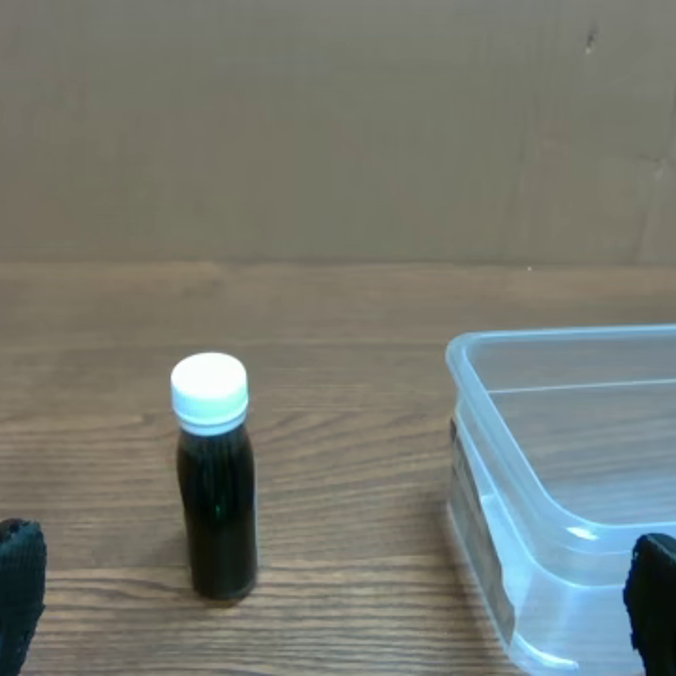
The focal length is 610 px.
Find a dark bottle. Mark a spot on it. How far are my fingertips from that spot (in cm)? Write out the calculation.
Where the fingertips would meet: pixel (328, 555), depth ≈ 9.5 cm
Dark bottle: pixel (209, 382), depth ≈ 23.5 cm
Forward = object depth - fingertip depth = 23.5 - 9.5 = 14.0 cm
Right of the fingertips ≈ -4.7 cm
Down from the fingertips ≈ -1.7 cm
Total distance = √(forward² + right² + down²) = √(14.0² + (-4.7)² + (-1.7)²) = 14.9 cm
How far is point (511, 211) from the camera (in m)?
0.616
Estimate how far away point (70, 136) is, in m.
0.550
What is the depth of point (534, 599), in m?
0.226
